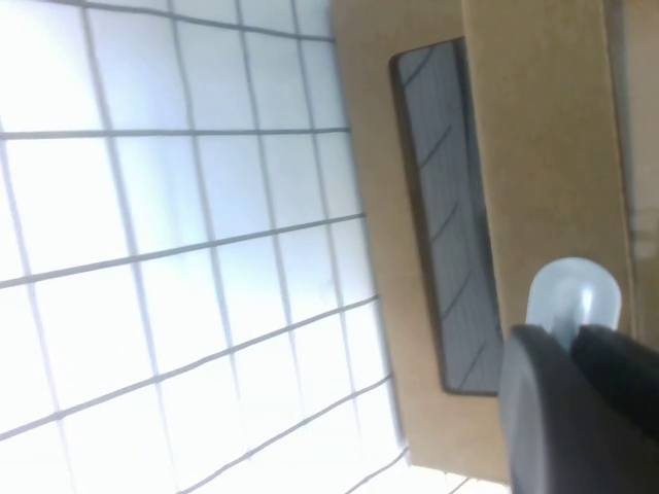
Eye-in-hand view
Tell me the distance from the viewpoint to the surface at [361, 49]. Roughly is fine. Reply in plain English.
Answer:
The z-distance from the camera to the surface at [361, 49] is 0.34m.
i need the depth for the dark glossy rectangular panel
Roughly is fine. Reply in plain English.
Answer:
The camera sees the dark glossy rectangular panel at a depth of 0.33m.
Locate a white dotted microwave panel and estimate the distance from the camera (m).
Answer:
I can't see the white dotted microwave panel here.
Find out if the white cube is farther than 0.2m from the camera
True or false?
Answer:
There isn't a white cube in this view.
